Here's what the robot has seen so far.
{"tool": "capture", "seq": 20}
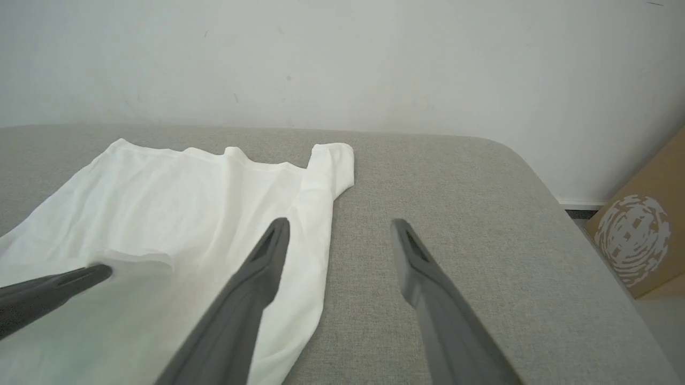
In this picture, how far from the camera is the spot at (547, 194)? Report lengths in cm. I'd say 39.2 centimeters.
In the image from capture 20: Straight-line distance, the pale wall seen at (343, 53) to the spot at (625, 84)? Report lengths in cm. It comes to 61.4 centimeters.
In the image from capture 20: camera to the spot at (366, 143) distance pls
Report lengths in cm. That's 46.0 centimeters.
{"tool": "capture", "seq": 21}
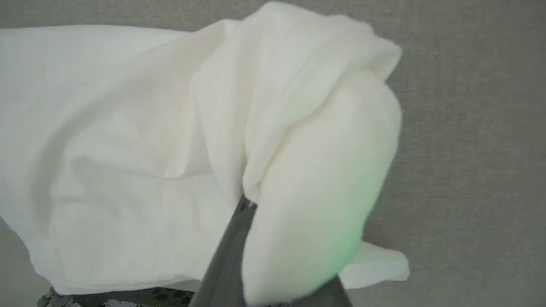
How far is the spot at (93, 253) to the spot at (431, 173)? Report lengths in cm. Approximately 27.4 centimeters.
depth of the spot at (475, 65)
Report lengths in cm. The depth is 13.9 centimeters.
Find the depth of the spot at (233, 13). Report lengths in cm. 15.4 centimeters, roughly.
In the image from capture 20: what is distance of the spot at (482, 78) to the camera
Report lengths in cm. Its depth is about 54.3 centimeters.
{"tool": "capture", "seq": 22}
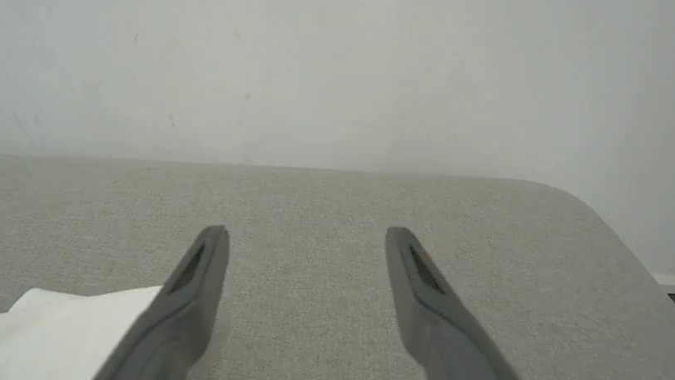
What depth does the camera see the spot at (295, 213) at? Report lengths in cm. Roughly 41.8 centimeters from the viewpoint.
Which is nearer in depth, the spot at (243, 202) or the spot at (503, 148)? It looks like the spot at (243, 202) is nearer.
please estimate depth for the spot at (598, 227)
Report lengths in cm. Its depth is about 46.3 centimeters.
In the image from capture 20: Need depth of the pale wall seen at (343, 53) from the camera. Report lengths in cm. 51.7 centimeters.
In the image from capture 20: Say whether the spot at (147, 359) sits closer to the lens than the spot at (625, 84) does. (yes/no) Yes
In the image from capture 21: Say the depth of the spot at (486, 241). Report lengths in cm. It's roughly 14.3 centimeters from the lens.
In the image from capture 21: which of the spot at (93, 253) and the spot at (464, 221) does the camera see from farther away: The spot at (93, 253) is deeper.
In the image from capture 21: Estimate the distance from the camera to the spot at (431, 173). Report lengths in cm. The camera is 14.3 centimeters from the spot at (431, 173).
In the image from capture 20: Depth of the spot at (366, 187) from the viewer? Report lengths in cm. The camera is 35.9 centimeters from the spot at (366, 187).
